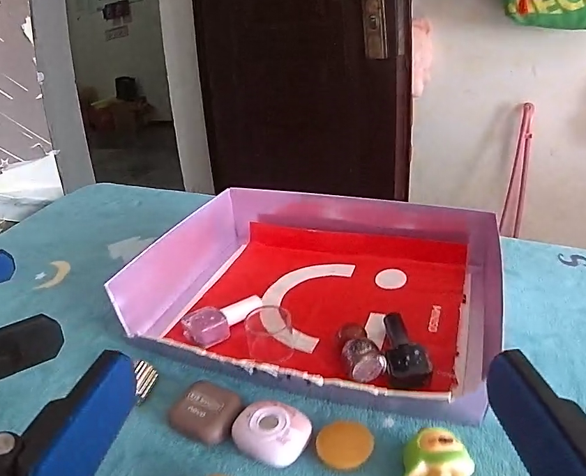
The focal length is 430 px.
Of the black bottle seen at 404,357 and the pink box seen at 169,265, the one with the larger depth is the pink box.
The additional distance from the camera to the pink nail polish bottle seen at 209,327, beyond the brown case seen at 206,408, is 0.070 m.
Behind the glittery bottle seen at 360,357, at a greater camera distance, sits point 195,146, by 1.392 m.
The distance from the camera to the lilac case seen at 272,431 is 0.258 m.
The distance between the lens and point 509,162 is 1.231 m.
